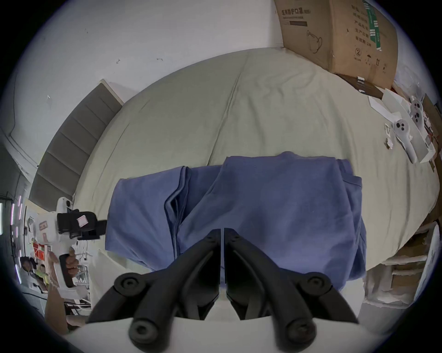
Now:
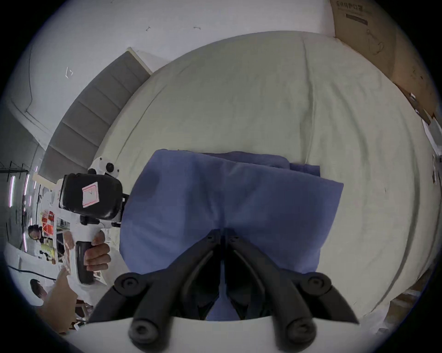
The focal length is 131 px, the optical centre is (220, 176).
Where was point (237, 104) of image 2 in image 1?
[173, 133]
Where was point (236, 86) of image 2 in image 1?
[176, 118]
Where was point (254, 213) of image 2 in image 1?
[168, 200]
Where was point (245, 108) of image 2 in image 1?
[177, 135]
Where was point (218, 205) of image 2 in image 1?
[152, 199]
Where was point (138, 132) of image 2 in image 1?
[112, 161]
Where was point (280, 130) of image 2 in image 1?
[196, 147]
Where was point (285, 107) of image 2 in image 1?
[202, 129]
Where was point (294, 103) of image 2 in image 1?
[210, 124]
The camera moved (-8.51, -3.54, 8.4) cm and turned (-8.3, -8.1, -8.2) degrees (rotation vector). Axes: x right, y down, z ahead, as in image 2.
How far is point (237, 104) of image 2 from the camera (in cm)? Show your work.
Same point in image 1: (173, 133)
Lens distortion: too large to triangulate
Estimated depth ≈ 21.1 cm
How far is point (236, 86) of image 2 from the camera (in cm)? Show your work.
Same point in image 1: (176, 118)
Lens distortion: too large to triangulate
Estimated depth ≈ 23.6 cm
